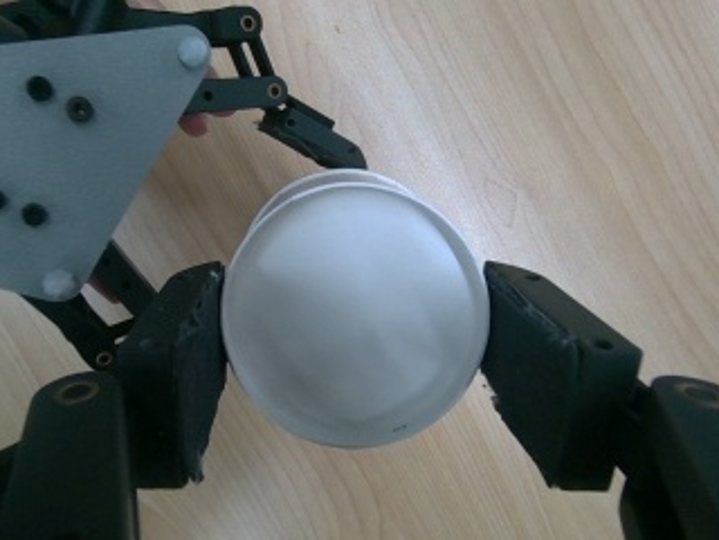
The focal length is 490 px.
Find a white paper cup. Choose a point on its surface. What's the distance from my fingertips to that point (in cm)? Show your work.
Where the fingertips would meet: pixel (347, 298), depth ≈ 11.2 cm
White paper cup: pixel (353, 304), depth ≈ 9.0 cm
Forward = object depth - fingertip depth = 9.0 - 11.2 = -2.2 cm
Right of the fingertips ≈ -0.1 cm
Down from the fingertips ≈ 0.0 cm
Straight-line distance = √(forward² + right² + down²) = √((-2.2)² + (-0.1)² + 0.0²) = 2.2 cm
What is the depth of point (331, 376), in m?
0.091
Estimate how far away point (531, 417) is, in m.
0.080
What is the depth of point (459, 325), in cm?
9.0
